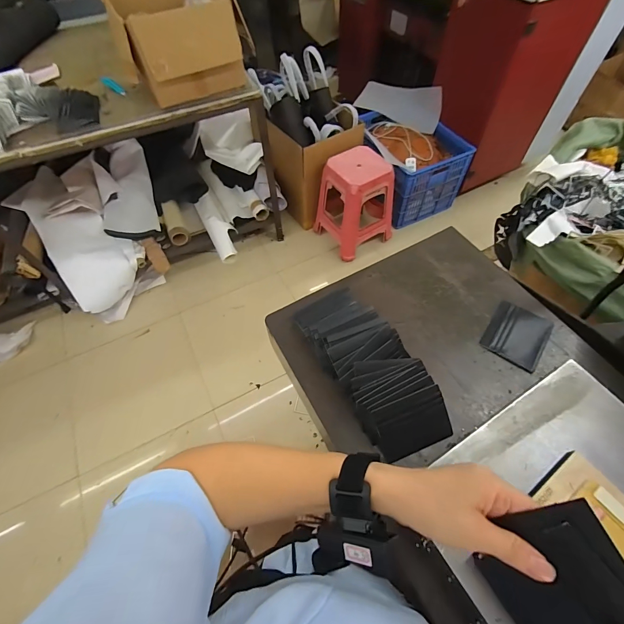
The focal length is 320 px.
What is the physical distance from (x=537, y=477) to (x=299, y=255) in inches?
69.76

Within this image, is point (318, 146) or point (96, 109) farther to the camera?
point (318, 146)

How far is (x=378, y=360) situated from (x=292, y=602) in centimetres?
28.7

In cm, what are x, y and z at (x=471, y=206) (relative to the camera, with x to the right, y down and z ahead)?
(100.9, -66.7, 205.4)

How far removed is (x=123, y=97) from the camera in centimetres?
131.1

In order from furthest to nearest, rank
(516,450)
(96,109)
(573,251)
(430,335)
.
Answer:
(96,109) → (573,251) → (430,335) → (516,450)

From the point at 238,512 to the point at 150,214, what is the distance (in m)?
1.762

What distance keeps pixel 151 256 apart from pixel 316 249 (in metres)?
0.941

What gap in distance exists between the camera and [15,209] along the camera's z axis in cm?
165.4

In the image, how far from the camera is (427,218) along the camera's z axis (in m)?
2.092

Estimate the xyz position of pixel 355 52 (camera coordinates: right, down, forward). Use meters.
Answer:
(0.300, -1.805, 2.246)

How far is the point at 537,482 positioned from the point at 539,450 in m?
0.039

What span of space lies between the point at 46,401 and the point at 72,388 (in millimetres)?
119

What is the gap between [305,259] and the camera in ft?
6.667

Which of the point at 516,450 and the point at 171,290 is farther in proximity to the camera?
the point at 171,290

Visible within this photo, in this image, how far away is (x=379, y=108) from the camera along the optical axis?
2051 mm

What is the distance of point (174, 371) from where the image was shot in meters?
1.602

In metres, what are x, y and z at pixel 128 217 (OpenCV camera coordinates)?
(-0.947, -0.487, 1.661)

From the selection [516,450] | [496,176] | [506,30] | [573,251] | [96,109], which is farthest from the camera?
[496,176]

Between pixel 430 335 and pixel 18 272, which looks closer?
pixel 430 335

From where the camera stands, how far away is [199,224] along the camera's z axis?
1.896 meters

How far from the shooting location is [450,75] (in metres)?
1.715

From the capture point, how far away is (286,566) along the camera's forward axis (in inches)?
16.75
